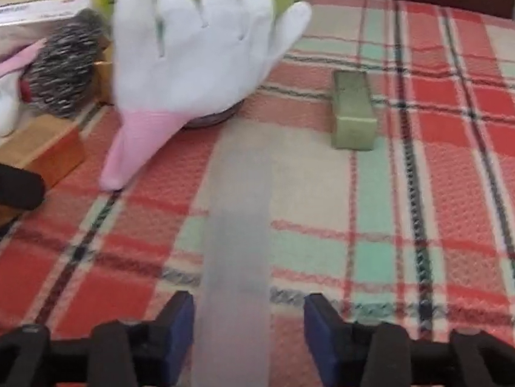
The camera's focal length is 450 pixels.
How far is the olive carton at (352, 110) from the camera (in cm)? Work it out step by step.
True size ≈ 2.6 cm
Edge pixels: (331, 111), (375, 109)
Size in pixels = sqrt((375 - 331)^2 + (111 - 109)^2) = 44 px
Distance = focal length * true size / size in pixels = 450 * 2.6 / 44 = 26.6 cm
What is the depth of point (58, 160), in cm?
23.5
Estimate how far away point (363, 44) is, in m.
0.362
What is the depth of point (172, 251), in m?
0.204
